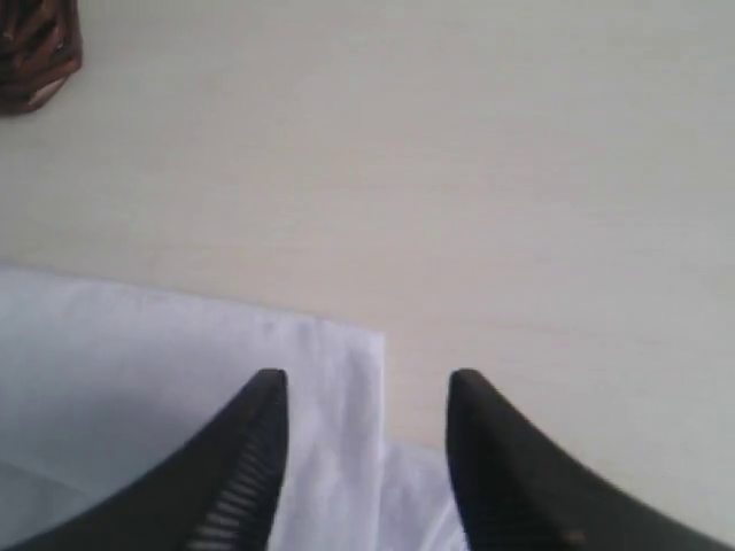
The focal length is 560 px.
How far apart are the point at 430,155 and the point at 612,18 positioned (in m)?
0.094

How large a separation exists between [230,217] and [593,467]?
147 mm

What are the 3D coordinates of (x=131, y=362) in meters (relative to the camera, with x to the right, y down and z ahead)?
(-0.078, 0.036, 0.190)

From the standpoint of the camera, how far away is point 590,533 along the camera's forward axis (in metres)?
0.064

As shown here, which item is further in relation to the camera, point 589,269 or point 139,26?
point 139,26

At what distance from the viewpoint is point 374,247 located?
0.201m

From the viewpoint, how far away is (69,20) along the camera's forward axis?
20.4 centimetres

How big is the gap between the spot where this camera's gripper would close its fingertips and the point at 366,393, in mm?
67

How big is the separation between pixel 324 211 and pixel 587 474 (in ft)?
0.465

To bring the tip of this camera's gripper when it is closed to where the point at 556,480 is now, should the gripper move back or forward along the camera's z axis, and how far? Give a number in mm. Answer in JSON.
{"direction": "back", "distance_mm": 43}

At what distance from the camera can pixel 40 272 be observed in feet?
0.654

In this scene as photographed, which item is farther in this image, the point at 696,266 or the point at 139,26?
the point at 139,26

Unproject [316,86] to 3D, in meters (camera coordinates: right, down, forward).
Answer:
(-0.019, -0.066, 0.222)

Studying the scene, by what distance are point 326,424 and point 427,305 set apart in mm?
51

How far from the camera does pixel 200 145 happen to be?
21.6 cm

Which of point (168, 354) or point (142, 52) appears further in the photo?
point (142, 52)

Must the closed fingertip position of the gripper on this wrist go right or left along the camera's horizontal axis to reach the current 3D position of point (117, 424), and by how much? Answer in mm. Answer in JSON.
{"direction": "left", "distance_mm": 79}

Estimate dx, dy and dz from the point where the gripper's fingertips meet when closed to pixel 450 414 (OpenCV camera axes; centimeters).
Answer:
(1.8, 0.1, -0.4)

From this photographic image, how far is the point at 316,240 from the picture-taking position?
0.663ft

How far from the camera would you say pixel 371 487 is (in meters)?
0.177

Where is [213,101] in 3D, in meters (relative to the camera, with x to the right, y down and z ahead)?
(-0.060, -0.059, 0.221)

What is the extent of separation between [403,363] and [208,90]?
130 millimetres

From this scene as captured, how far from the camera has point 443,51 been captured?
0.225 metres

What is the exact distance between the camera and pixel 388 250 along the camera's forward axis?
200 mm

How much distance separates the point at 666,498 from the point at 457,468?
103 millimetres
